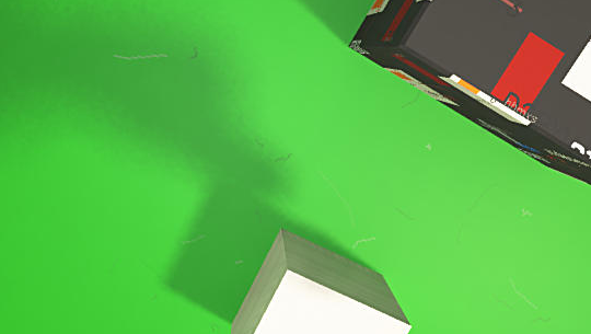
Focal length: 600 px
Prompt: What is the distance between the camera and the box at (577,39) in centimeters? Roughly is fine. Answer in JSON.
Response: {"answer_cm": 11}

Prompt: how much behind pixel (291,266) is pixel (511,243)
[centimeters] Roughly is fine. Answer in JSON.
Response: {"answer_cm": 4}

Prompt: how far pixel (589,87) from the box at (577,39)
[centimeters] Roughly is fine. Answer in JSON.
Response: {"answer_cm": 1}

Prompt: depth of pixel (215,203)
[centimeters] Roughly is fine. Answer in JSON.
Response: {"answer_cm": 18}

Prompt: Depth of pixel (404,35) from the viewer in centimeters? Roughly is fine. Answer in JSON.
Response: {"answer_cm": 11}

